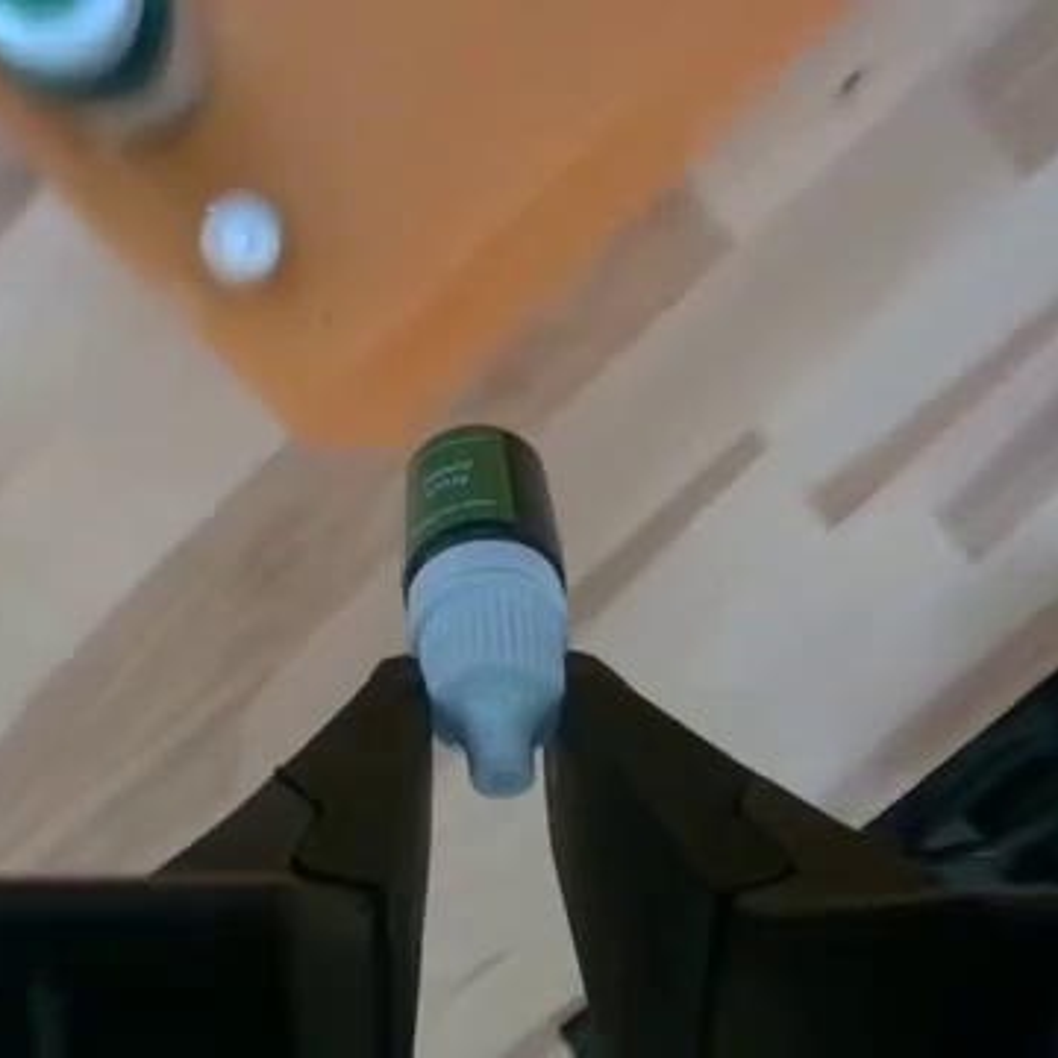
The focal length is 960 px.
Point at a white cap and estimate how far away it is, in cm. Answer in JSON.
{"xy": [242, 230], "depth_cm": 20.8}
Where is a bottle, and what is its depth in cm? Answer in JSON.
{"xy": [483, 568], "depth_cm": 10.5}
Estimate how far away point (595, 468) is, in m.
0.280
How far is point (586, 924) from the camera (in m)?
0.087
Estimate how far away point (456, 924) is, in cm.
32.4
